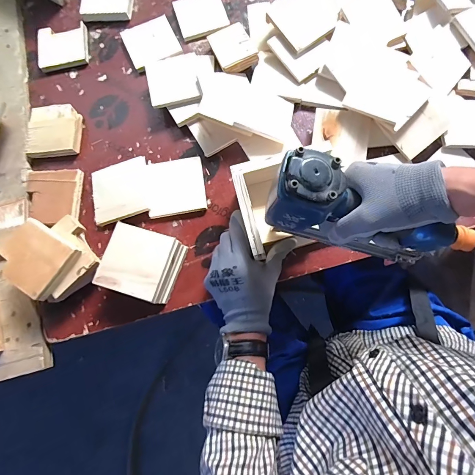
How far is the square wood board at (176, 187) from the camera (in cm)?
52.0
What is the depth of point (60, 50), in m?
0.589
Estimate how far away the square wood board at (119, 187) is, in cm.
50.8
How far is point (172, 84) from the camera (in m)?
0.536
